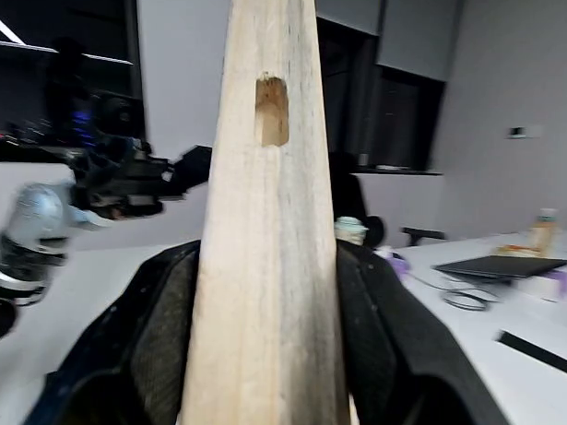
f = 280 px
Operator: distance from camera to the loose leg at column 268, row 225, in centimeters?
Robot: 8 cm.
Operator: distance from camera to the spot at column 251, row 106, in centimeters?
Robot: 10 cm.
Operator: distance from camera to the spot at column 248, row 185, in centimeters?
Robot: 9 cm.
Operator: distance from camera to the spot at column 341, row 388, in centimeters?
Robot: 7 cm.
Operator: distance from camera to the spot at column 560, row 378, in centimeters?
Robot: 44 cm.
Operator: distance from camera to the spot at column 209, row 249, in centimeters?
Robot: 8 cm.
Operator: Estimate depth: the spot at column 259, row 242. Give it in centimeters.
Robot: 8 cm.
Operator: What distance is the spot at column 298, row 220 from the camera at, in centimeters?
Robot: 8 cm.
